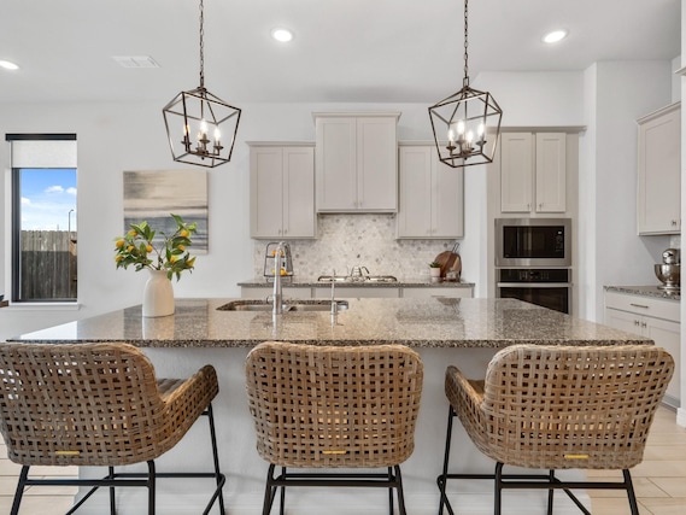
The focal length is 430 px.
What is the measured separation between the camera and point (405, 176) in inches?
177

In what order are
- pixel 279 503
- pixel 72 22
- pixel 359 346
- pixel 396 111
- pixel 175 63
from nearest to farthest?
pixel 359 346, pixel 279 503, pixel 72 22, pixel 175 63, pixel 396 111

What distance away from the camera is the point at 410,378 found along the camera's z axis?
1.29 m

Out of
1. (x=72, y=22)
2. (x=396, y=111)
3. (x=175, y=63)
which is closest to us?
(x=72, y=22)

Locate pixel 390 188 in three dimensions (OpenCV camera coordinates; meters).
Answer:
(0.49, -0.71, 4.42)

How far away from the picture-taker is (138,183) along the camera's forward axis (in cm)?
479

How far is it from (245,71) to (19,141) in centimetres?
294

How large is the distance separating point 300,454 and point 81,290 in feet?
14.8

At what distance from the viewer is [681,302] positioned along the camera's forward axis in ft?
9.41

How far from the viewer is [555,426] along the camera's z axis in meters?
1.29

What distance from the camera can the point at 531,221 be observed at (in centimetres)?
406

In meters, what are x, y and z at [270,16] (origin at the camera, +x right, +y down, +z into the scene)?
(-0.52, -1.73, 3.07)

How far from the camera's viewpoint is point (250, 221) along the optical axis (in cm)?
456

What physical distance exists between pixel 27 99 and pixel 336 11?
3848mm

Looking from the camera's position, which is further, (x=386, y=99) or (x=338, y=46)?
(x=386, y=99)

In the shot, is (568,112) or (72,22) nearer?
(72,22)

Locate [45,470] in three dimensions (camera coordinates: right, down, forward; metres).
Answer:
(-1.69, 1.21, 2.44)

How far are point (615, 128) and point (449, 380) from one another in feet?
10.9

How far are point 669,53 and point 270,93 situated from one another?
3.67 meters

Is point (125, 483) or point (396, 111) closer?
point (125, 483)

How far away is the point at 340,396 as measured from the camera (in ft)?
4.21

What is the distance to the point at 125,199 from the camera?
479cm

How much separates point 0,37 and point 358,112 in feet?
10.0
